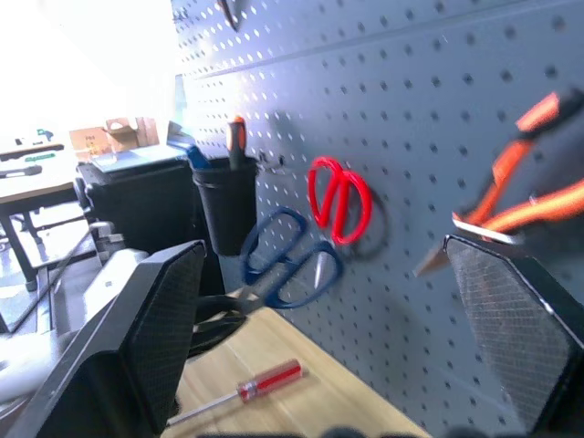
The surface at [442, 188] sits 27.5 cm from the camera.
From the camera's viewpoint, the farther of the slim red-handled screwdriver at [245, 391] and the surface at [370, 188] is the slim red-handled screwdriver at [245, 391].
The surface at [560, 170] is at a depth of 20.8 cm.
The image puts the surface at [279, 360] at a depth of 51.7 cm.
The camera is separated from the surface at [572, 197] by 19.2 cm.
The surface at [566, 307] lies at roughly 6.5 cm from the camera.
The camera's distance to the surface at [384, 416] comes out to 41.1 cm.
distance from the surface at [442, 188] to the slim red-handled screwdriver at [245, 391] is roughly 34.4 cm
